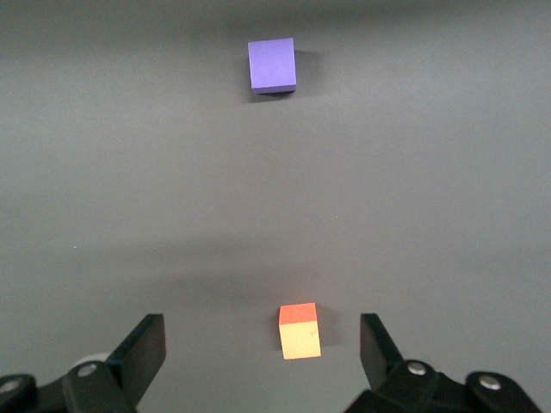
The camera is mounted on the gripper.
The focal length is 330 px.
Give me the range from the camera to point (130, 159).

54.4 centimeters

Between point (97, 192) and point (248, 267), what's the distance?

28.4 centimeters

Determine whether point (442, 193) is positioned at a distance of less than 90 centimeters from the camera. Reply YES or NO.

YES

